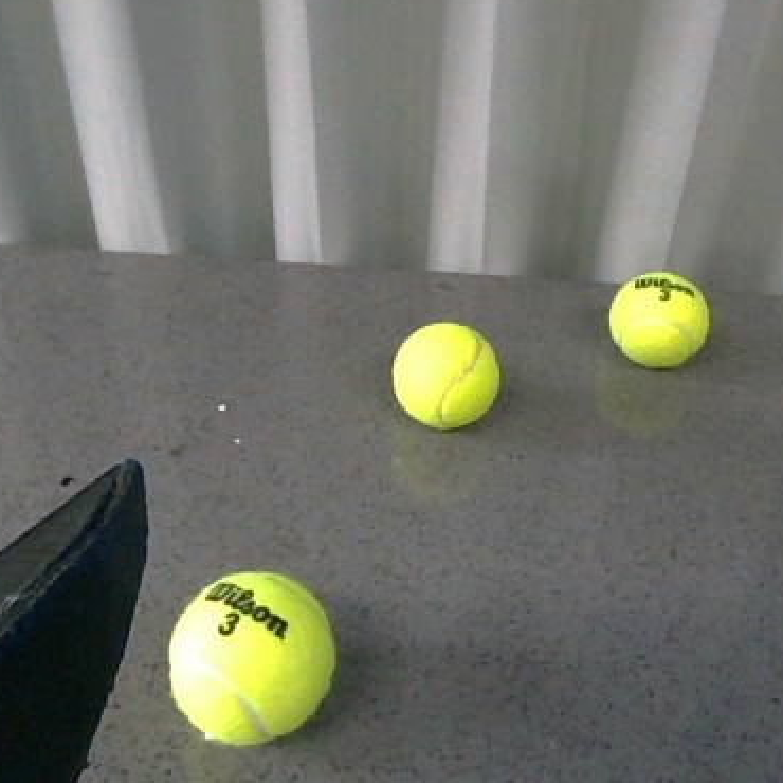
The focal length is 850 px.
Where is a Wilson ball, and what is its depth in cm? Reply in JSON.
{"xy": [250, 652], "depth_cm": 32.1}
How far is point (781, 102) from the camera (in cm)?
64.5
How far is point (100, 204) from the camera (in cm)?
70.3
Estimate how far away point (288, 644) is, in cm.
32.8
